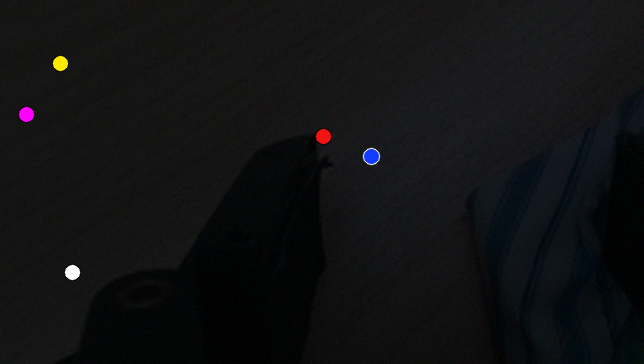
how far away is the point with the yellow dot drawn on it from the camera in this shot 130 mm
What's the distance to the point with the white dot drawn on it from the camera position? 120 mm
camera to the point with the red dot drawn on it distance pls 122 mm
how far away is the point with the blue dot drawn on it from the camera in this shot 120 mm
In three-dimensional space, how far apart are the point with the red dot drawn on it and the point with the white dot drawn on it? 52 mm
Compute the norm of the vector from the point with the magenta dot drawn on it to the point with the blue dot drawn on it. 68 mm
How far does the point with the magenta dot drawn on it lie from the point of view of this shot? 128 mm
